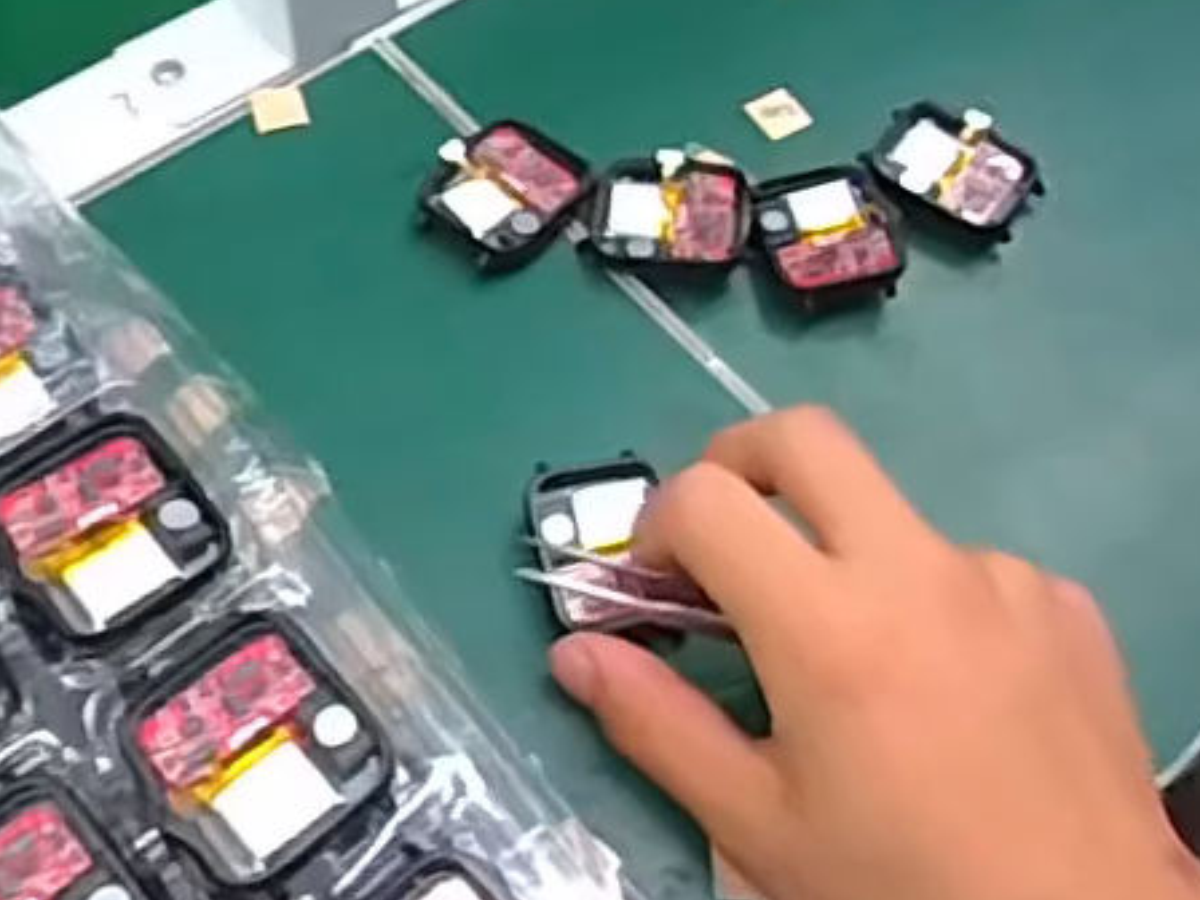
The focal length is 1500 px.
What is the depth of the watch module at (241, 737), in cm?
26.6
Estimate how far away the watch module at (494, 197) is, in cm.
42.8
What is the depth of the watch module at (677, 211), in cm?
42.7
